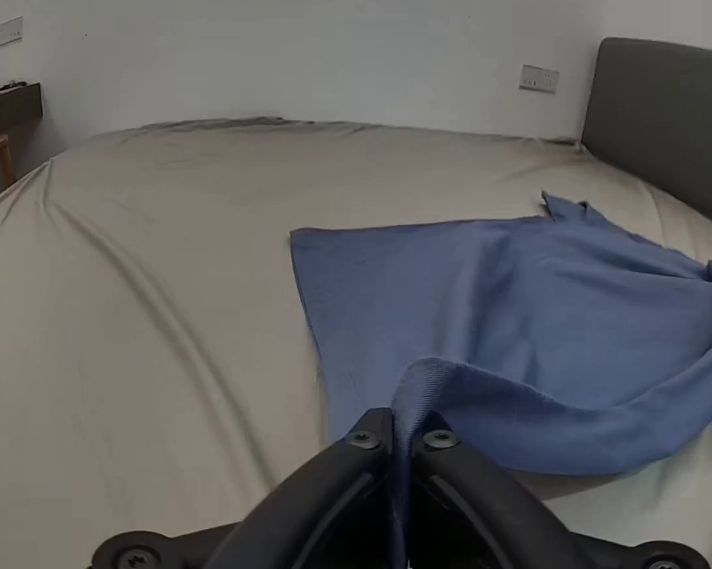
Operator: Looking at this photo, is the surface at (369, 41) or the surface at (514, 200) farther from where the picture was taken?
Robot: the surface at (369, 41)
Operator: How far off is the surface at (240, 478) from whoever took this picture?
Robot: approx. 24.7 cm
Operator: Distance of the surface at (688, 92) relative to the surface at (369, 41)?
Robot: approx. 107.1 cm
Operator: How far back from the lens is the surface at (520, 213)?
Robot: approx. 66.7 cm
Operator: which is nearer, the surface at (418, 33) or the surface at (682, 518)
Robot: the surface at (682, 518)
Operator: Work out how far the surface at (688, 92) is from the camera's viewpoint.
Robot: approx. 70.9 cm
